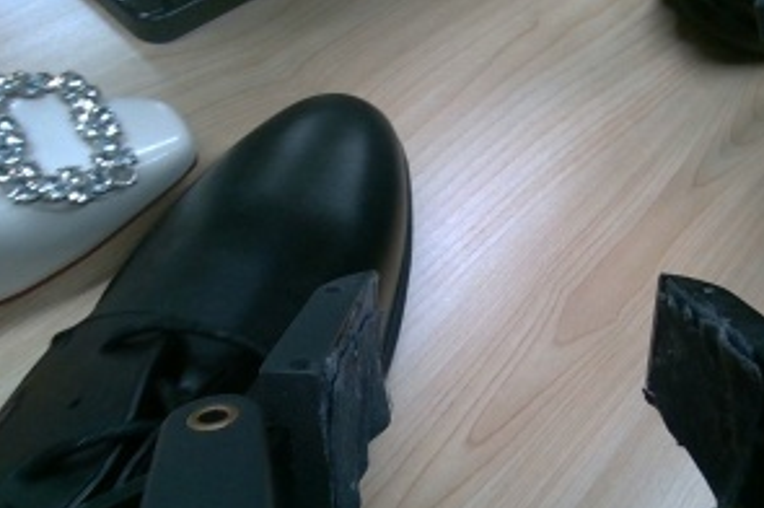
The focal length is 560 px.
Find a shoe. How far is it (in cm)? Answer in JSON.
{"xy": [40, 172], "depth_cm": 17.8}
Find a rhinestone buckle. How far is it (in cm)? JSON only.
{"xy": [73, 185], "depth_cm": 18.1}
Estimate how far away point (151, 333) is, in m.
0.12
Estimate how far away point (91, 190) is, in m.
0.18
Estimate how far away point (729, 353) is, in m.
0.08
